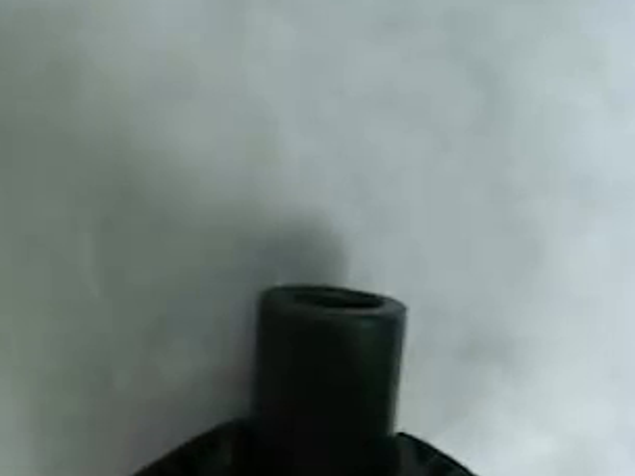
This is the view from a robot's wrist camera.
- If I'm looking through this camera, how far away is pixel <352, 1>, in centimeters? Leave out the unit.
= 13
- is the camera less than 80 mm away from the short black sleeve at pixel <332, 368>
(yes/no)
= No
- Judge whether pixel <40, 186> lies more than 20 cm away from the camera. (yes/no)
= No
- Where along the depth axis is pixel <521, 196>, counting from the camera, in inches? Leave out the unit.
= 6
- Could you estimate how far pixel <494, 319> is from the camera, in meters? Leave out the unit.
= 0.15
